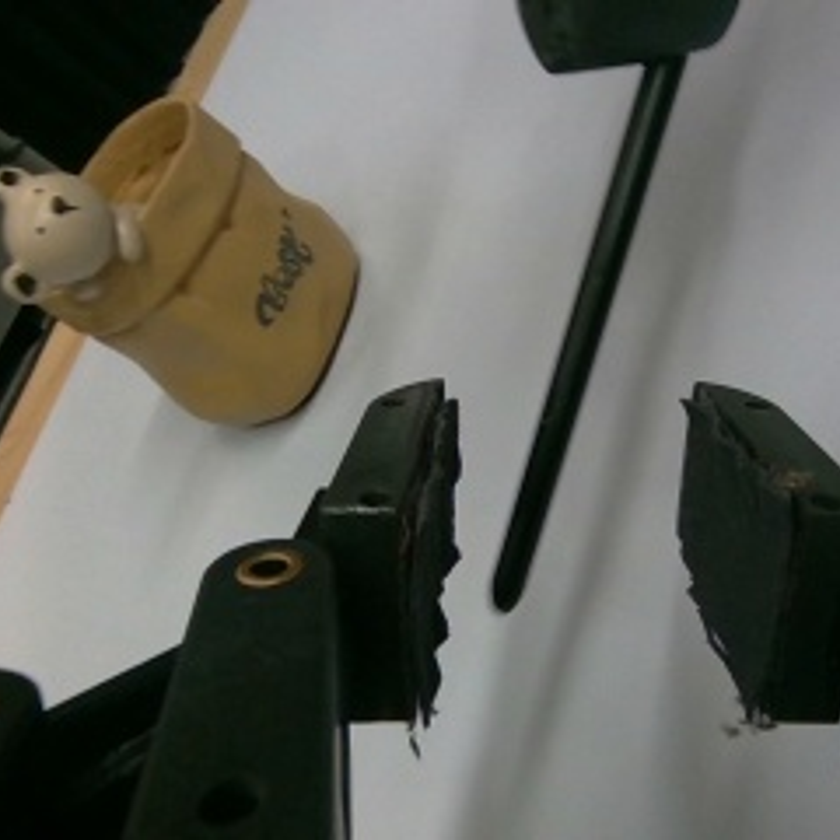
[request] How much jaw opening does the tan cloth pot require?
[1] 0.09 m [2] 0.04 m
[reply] [1] 0.09 m
